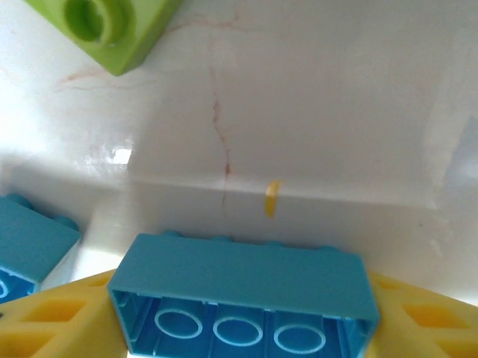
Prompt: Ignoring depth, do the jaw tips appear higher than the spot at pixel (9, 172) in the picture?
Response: No

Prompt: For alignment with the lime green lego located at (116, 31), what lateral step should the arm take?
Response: Left: 23 millimetres

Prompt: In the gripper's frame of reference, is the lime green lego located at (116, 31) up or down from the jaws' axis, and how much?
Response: Up: 72 millimetres

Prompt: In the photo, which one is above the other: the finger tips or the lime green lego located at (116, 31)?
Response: The lime green lego located at (116, 31)

